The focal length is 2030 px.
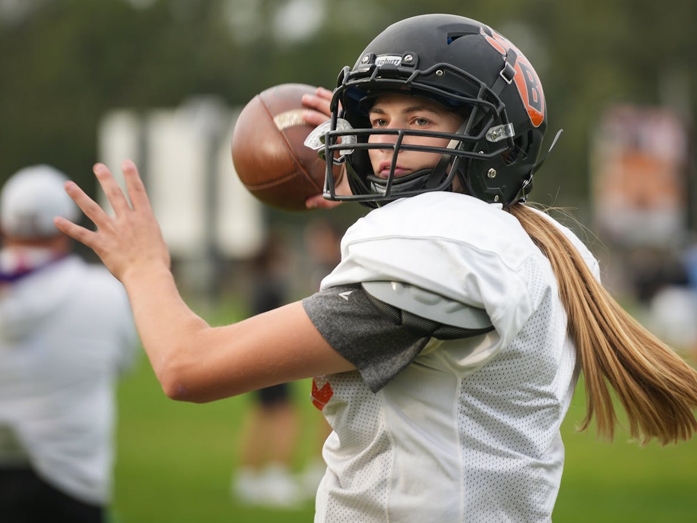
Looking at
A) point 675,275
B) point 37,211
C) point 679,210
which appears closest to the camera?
point 37,211

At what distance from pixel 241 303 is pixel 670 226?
11066mm

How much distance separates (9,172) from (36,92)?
3207 mm

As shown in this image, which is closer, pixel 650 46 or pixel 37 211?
pixel 37 211

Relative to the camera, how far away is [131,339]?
922 cm

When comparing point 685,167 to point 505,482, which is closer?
point 505,482

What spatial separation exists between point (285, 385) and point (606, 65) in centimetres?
6358

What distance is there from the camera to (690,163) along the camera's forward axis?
248ft

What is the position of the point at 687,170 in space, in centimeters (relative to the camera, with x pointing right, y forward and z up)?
(1259, 7541, 338)

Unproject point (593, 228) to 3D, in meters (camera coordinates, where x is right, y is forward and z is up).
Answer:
(7.54, 62.37, 1.01)

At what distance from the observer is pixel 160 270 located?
14.0 feet

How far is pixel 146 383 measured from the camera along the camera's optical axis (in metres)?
28.9

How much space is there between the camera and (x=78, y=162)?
7852 centimetres

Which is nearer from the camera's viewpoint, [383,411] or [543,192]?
[383,411]

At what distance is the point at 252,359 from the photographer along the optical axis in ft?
12.9

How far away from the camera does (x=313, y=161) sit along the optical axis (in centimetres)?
548

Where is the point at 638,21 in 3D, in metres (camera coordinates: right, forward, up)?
(11.31, 79.14, 9.36)

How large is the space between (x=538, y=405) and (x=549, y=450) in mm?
147

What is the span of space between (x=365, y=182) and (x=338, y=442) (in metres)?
0.68

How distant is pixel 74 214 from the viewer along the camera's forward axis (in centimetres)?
971

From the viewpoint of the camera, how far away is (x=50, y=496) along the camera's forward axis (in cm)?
823

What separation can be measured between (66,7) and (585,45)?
66.3ft

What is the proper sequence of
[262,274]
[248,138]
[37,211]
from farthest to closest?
[262,274] → [37,211] → [248,138]
